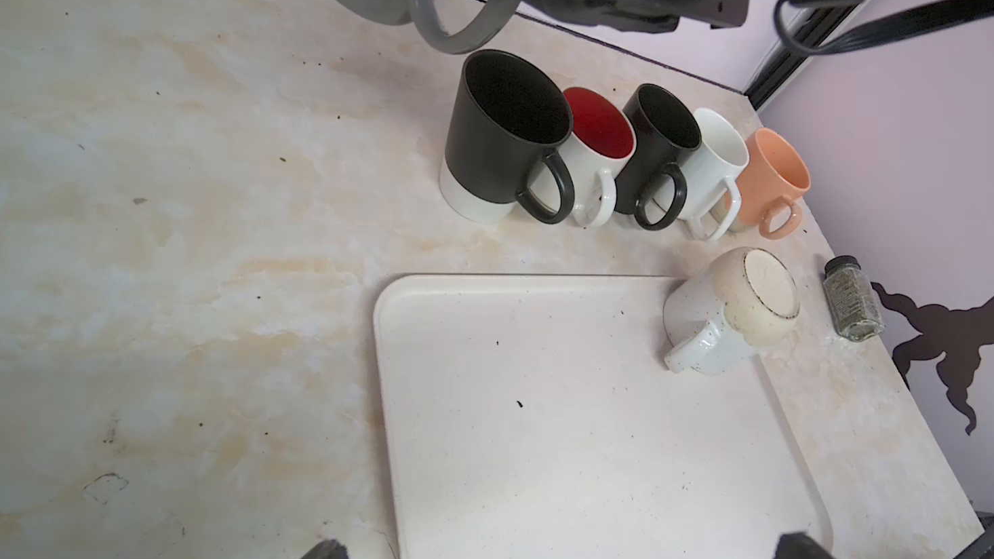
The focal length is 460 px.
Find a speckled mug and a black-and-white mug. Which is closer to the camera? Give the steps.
Speckled mug: pixel (733, 306), depth ≈ 38.6 cm
Black-and-white mug: pixel (500, 140), depth ≈ 31.6 cm
Depths: 31.6 < 38.6
Answer: black-and-white mug
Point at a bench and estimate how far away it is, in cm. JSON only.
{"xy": [113, 238], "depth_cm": 26.3}
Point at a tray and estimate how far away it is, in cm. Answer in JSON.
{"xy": [537, 486], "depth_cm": 31.6}
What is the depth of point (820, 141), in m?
0.789
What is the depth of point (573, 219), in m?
0.461
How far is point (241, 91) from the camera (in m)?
0.345
